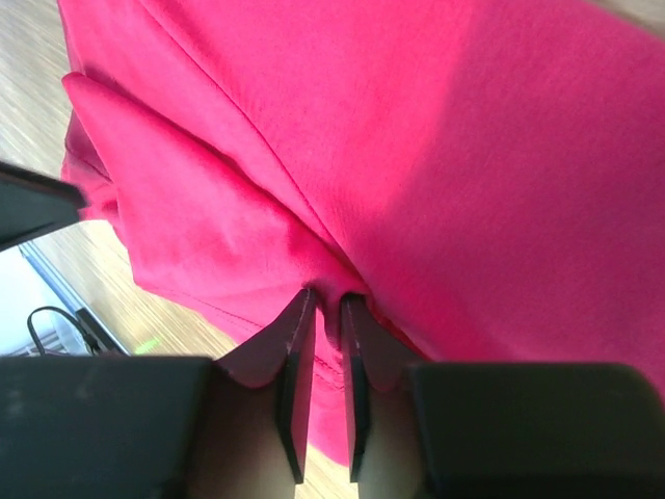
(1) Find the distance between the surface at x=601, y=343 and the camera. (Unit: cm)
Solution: 10.0
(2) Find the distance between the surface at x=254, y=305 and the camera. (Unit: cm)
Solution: 18.0
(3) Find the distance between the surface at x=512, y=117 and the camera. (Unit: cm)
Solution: 9.1
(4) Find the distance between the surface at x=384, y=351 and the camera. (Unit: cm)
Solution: 8.8
